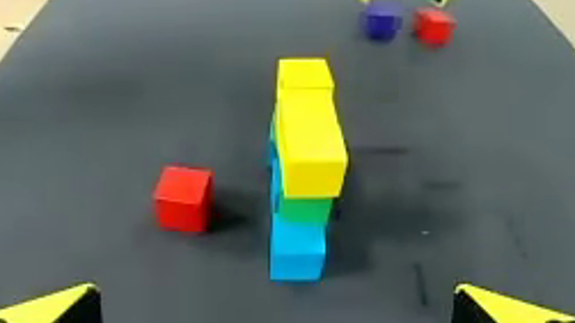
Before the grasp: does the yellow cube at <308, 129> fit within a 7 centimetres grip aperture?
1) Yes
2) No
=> 1) Yes
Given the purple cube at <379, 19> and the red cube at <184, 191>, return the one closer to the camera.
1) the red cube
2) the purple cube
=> 1) the red cube
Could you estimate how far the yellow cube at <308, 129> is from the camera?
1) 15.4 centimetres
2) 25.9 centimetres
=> 2) 25.9 centimetres
